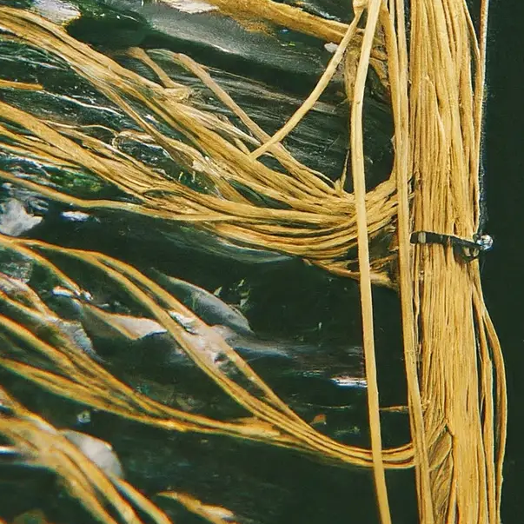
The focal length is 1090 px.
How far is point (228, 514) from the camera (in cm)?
59.1
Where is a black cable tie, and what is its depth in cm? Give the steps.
Location: (457, 242)
Endpoints: (411, 235), (490, 248)
Apparent span = sqrt((490 - 411)^2 + (248 - 235)^2) = 80 px
True span ≈ 4.8 cm
Distance from the camera = focal length * true span / apparent span = 1090 * 4.8 / 80 = 65.4 cm
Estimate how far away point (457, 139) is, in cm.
67.0
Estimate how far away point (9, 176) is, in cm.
59.4
